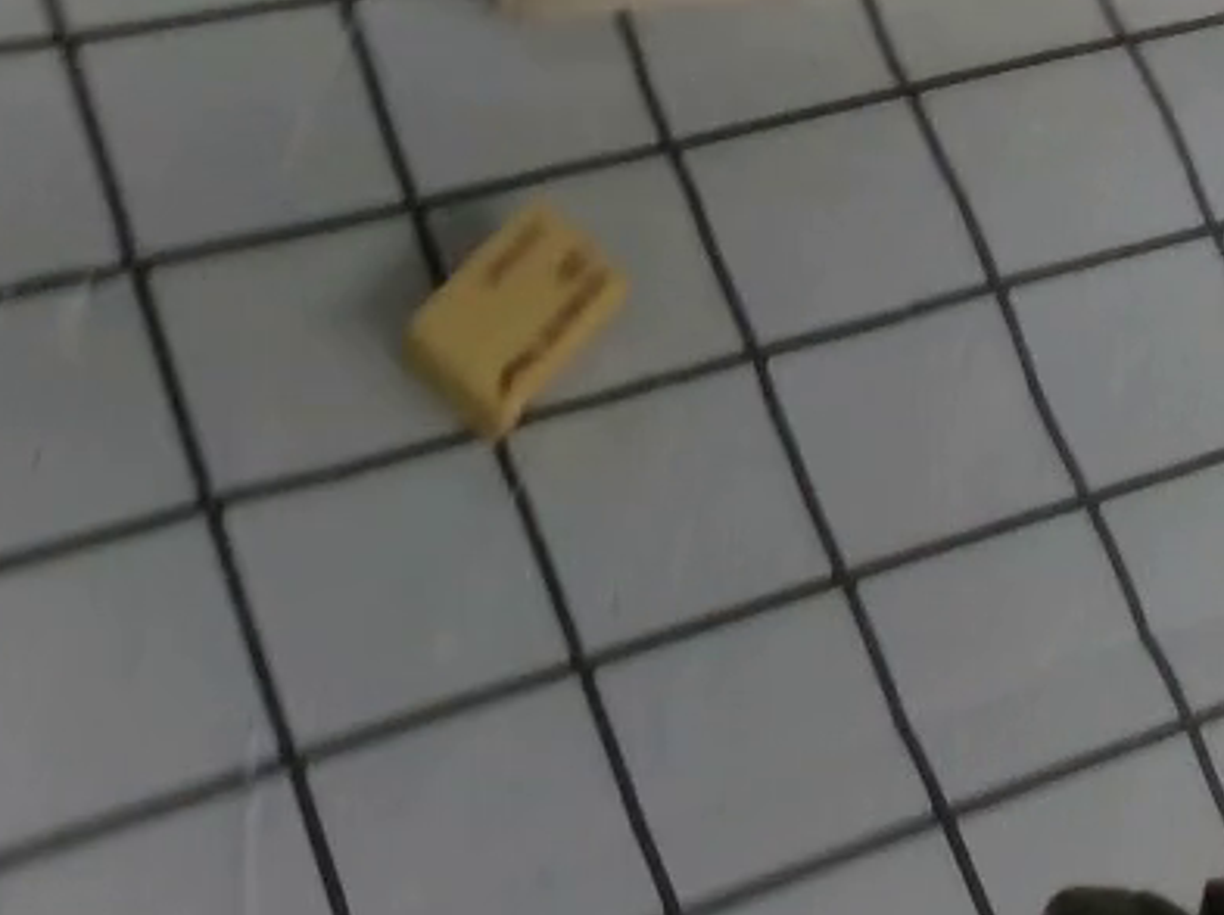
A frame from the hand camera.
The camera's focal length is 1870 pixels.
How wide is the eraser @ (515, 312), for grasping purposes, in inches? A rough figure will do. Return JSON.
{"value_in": 1}
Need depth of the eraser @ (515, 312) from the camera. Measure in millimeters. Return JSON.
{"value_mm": 316}
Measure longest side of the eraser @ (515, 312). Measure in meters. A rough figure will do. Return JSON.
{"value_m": 0.04}
